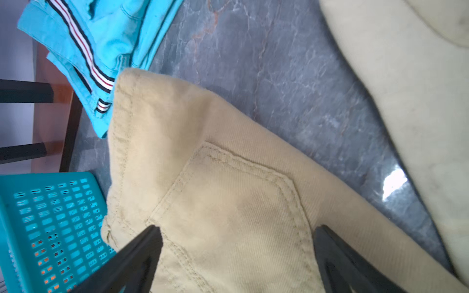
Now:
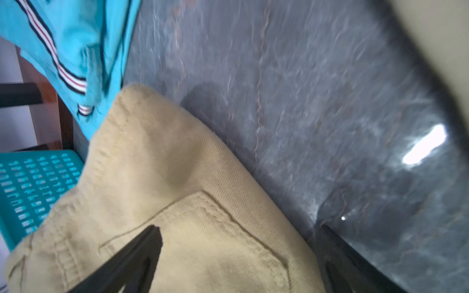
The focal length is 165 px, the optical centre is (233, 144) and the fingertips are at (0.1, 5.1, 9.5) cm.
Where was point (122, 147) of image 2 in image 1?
[135, 127]
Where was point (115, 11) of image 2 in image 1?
[148, 31]
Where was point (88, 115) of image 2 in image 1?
[104, 112]
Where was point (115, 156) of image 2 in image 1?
[131, 138]
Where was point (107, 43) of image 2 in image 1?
[136, 54]
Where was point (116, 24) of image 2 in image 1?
[147, 40]
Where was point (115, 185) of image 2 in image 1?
[138, 166]
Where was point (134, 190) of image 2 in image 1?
[152, 160]
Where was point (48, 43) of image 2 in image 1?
[85, 50]
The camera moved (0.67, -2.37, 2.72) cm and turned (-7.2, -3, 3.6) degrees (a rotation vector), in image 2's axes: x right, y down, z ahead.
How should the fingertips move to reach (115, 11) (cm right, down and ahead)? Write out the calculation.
Match in image 1: (148, 31)
Lens distortion: small
With the camera's turn undone = (148, 31) rotated by (7.2, 3, -3.6) degrees = (143, 7)
Disparity in x = 143 - 115 = 28 px
Pixels from centre = 143 - 233 = -90 px
Depth = (focal length * move right - pixels from centre * move ahead) / disparity = (165 * 0.67 - (-90) * 2.72) / 28 = (110.55 - (-244.8)) / 28 = 355.35 / 28 = 12.7 cm
Right of the camera: about -9.2 cm
Down from the camera: about -9.6 cm
Offset = (right, down, depth) - fingertips = (-9.2, -9.6, 12.7) - (0.1, 5.1, 9.5) = (-9.3, -14.7, 3.2) cm
Would closing now pinch that exact spot? no
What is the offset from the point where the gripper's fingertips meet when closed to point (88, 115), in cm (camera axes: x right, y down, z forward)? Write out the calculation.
Match in image 1: (104, 112)
Lens distortion: small
With the camera's turn undone = (104, 112) rotated by (7.2, 3, -3.6) degrees = (112, 100)
Disparity in x = 112 - 88 = 24 px
Pixels from centre = 112 - 233 = -121 px
Depth = (focal length * move right - pixels from centre * move ahead) / disparity = (165 * 0.67 - (-121) * 2.72) / 24 = (110.55 - (-329.12)) / 24 = 439.67 / 24 = 18.3 cm
Right of the camera: about -16.3 cm
Down from the camera: about -3.0 cm
Offset = (right, down, depth) - fingertips = (-16.3, -3.0, 18.3) - (0.1, 5.1, 9.5) = (-16.4, -8.1, 8.8) cm
Would closing now pinch that exact spot? no
